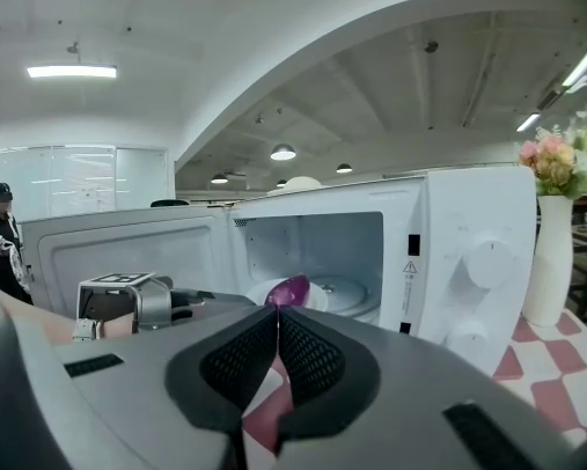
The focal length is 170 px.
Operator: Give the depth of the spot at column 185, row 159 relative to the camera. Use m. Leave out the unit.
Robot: 2.616
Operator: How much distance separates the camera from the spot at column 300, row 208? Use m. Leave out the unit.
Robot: 0.241
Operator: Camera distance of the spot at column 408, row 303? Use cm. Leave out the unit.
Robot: 17.0
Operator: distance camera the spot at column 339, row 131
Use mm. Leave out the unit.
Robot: 4259
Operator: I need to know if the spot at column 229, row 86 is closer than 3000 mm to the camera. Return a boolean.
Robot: True
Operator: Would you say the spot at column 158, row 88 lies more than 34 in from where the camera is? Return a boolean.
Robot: True
